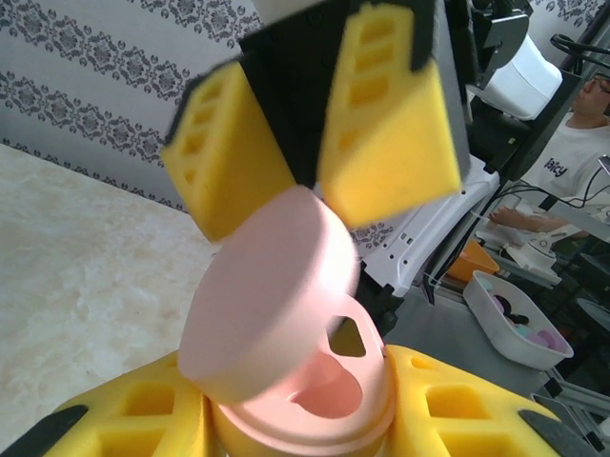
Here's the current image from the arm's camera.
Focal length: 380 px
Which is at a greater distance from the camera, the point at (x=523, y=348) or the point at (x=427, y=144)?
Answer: The point at (x=523, y=348).
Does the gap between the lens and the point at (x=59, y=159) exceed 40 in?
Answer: No.
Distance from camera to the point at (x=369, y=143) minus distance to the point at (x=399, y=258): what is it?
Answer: -15.2 in.
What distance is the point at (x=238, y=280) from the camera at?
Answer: 2.9 in.
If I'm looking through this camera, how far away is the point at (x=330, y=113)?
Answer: 3.7 in.
